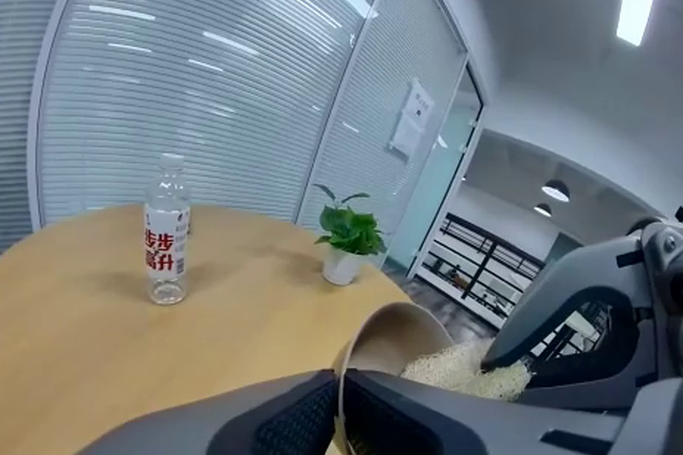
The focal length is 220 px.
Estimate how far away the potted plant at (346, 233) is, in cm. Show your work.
Physical size ≈ 12.2 cm
Edge pixels: (325, 234), (380, 233)
Size in the image = √((380 - 325)² + (234 - 233)²) = 55 px
Depth = focal length · physical size / size in the image = 220 · 12.2 / 55 = 48.8 cm
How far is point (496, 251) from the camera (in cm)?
235.6
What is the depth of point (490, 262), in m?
2.425
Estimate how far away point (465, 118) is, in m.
1.916
